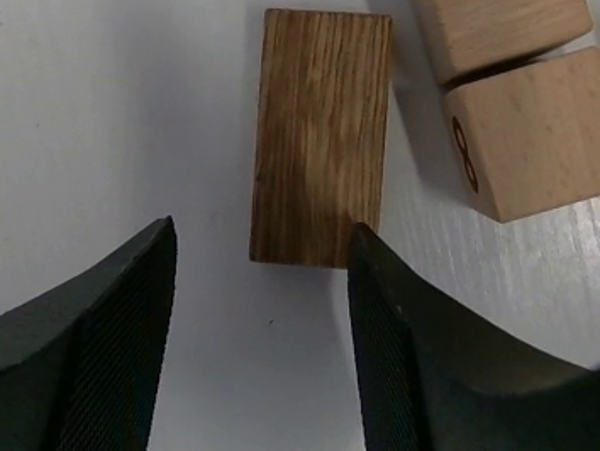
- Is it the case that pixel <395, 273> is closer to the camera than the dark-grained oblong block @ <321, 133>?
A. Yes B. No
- A
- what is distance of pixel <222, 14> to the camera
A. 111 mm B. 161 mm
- B
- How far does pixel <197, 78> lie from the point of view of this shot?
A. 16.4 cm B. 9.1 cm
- A
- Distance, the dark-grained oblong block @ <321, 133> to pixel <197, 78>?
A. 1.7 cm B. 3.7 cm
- B
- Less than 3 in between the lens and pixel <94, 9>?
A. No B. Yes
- A
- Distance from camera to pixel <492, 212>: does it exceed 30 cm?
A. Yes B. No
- B
